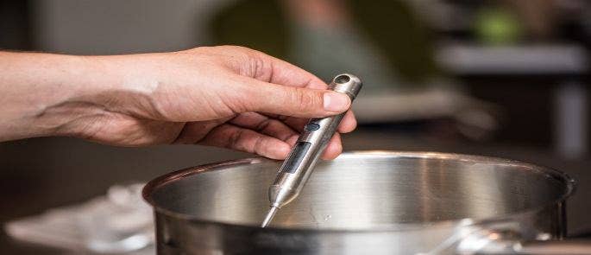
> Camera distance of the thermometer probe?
approximately 945 mm
